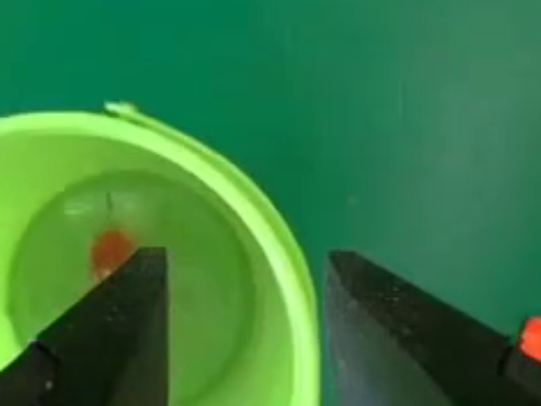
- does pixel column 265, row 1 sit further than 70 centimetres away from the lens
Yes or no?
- no
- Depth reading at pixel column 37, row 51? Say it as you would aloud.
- thirty-two centimetres
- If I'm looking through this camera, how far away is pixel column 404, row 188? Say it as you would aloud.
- thirty-two centimetres
